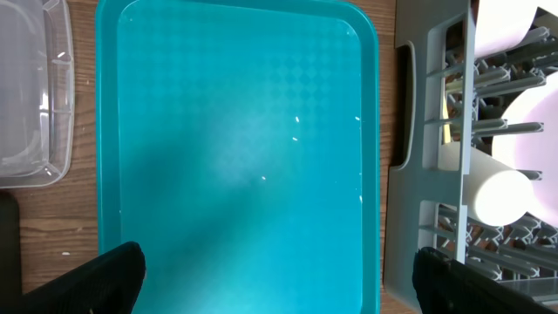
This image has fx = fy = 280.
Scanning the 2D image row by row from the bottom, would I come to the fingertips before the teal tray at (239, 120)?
yes

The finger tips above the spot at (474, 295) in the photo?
yes

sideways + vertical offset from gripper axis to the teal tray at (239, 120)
left: 4.4 cm, then down: 2.9 cm

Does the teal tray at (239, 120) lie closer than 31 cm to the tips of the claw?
yes

